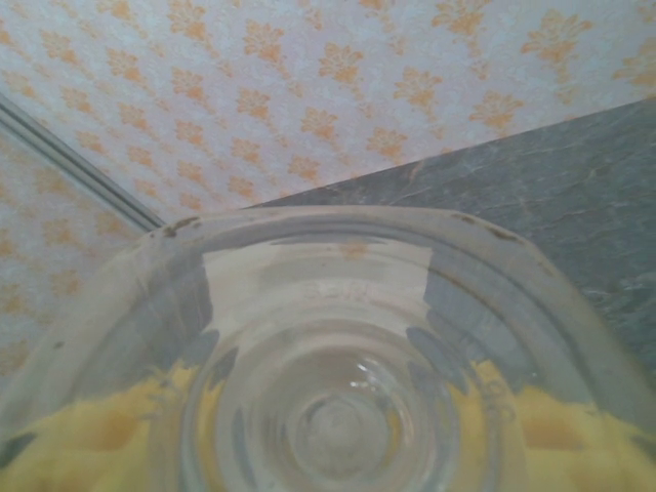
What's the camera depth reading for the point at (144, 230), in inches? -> 33.8in
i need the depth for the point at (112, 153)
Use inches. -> 28.3in
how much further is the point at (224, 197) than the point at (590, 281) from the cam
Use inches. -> 16.2in
